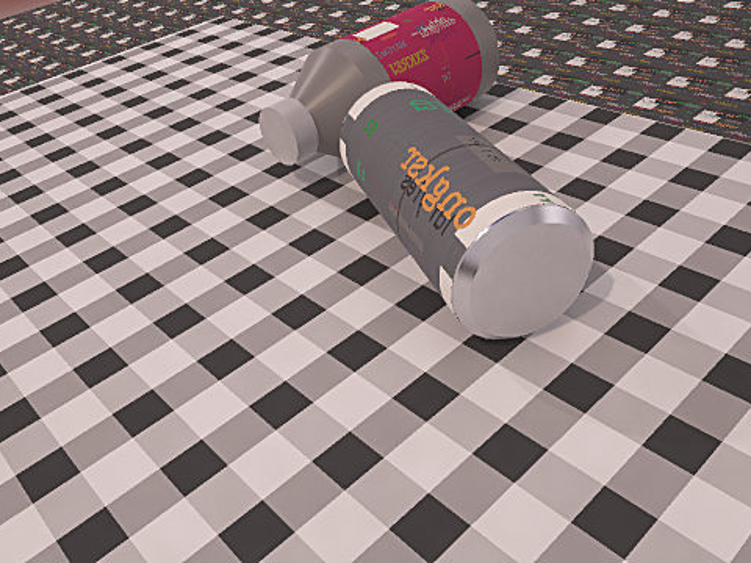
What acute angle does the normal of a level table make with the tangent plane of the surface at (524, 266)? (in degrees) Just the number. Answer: 0
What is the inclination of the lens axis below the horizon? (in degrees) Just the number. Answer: 37
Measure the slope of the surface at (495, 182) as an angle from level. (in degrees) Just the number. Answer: 1
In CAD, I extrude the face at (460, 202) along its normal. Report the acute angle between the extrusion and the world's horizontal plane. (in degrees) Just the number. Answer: 60
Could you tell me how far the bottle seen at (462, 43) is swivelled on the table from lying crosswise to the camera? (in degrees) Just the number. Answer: 43
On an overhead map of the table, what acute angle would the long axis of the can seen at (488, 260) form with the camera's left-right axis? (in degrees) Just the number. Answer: 70
